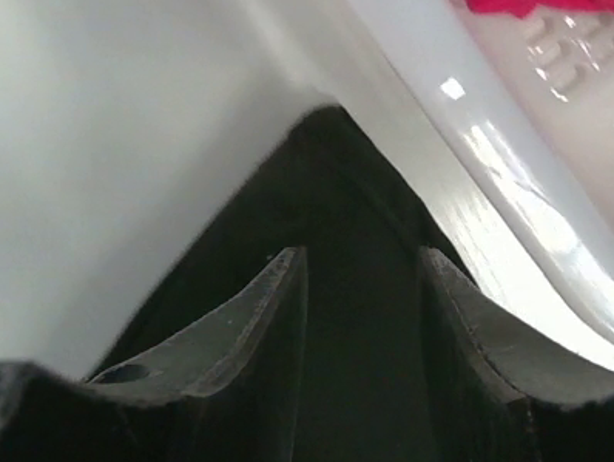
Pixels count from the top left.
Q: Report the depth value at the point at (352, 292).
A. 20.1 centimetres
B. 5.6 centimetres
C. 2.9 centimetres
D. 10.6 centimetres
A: A. 20.1 centimetres
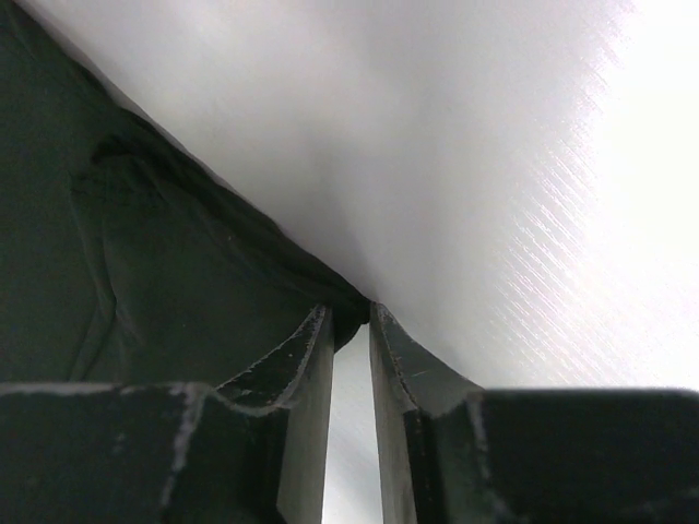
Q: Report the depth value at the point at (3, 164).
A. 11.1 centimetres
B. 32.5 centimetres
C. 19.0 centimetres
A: C. 19.0 centimetres
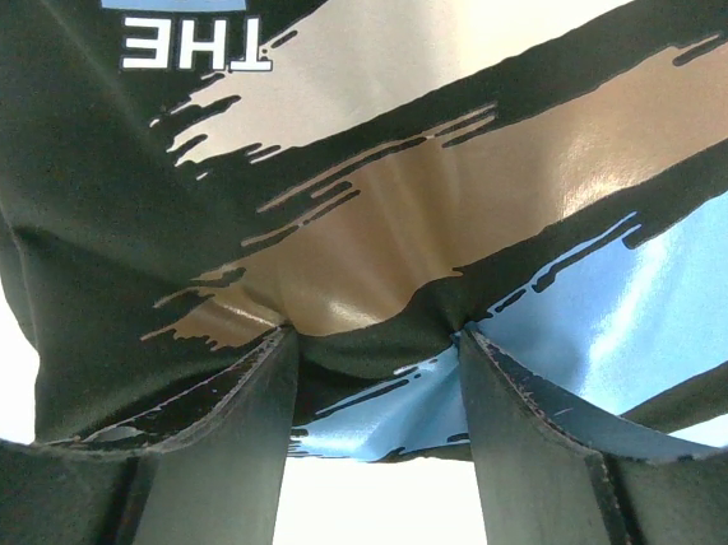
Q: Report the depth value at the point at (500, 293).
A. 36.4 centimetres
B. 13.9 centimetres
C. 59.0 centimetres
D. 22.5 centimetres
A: B. 13.9 centimetres
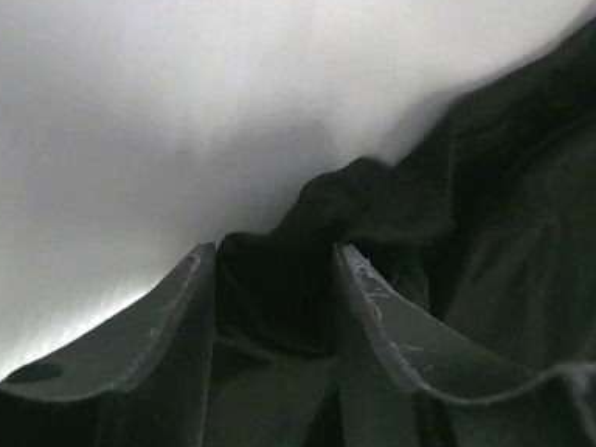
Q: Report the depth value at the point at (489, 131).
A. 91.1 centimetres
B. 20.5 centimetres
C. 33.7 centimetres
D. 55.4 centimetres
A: B. 20.5 centimetres
